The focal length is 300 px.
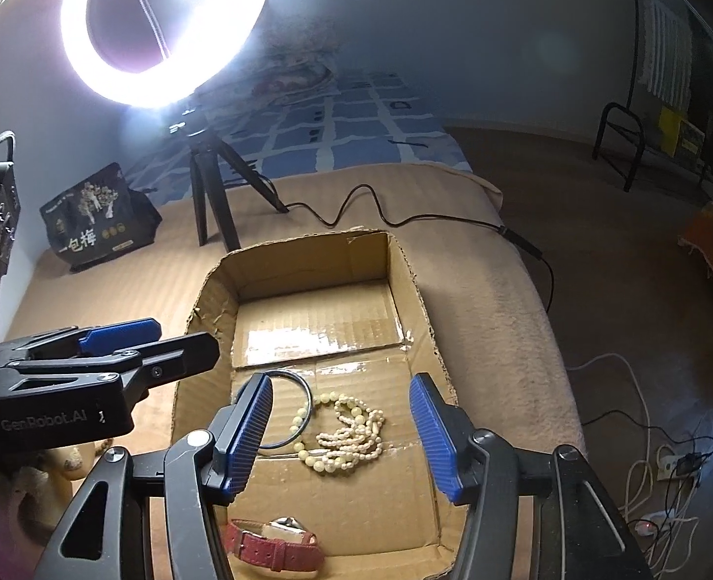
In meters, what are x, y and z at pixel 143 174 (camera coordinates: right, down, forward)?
(-0.620, -0.350, 0.682)

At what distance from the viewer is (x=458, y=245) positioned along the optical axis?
32.9 centimetres

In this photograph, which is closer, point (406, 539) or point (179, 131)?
point (406, 539)

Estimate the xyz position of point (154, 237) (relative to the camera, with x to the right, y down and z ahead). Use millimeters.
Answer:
(-333, -91, 417)

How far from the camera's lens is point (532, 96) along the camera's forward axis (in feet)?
3.77

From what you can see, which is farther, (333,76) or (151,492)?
(333,76)

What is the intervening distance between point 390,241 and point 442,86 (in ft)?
4.64

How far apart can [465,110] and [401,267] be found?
149.6 cm

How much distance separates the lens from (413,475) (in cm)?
17.8

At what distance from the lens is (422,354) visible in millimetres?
205

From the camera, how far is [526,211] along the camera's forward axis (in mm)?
880

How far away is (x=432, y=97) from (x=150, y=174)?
1300 mm

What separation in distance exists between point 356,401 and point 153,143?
121.3 cm

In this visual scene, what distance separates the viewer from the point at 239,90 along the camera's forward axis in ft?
2.62

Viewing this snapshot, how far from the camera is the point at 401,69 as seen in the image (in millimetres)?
1150

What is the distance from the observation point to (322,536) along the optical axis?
15.5cm

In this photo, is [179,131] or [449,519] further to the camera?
[179,131]

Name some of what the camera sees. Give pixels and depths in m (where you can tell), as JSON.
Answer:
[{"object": "red-strapped watch", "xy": [274, 549], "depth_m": 0.111}, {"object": "pale bead bracelet", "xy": [304, 455]}, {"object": "black printed bag", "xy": [97, 219], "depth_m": 0.350}, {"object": "blue bangle", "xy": [293, 407]}, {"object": "black tripod", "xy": [218, 196], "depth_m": 0.287}, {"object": "open cardboard box", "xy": [297, 259], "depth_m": 0.273}]
